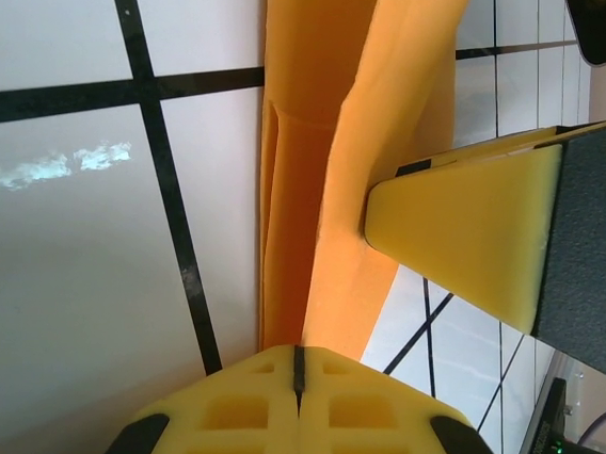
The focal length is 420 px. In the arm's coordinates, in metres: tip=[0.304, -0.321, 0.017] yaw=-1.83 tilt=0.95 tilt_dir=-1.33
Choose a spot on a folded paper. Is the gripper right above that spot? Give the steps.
Folded paper: pixel (317, 116)
Going straight down, the gripper lands at: (272, 358)
Gap right in the image: about 0.009 m
Gap up in the image: about 0.057 m
Image right, in the arm's axes = (cos(yaw), sin(yaw)) = (cos(-1.83), sin(-1.83)) = (-0.256, -0.967)
Image up, in the arm's axes = (-sin(yaw), cos(yaw)) = (0.967, -0.256)
Move = gap right * image right + gap up * image up = 0.009 * (-0.256, -0.967) + 0.057 * (0.967, -0.256) = (0.053, -0.023) m
Goal = tip + move = (0.304, -0.321) + (0.053, -0.023) = (0.357, -0.344) m
Distance to move = sqrt(0.053^2 + (-0.023)^2) = 0.058 m
Lined up (within 0.02 m)? 0.058 >= 0.02, so no
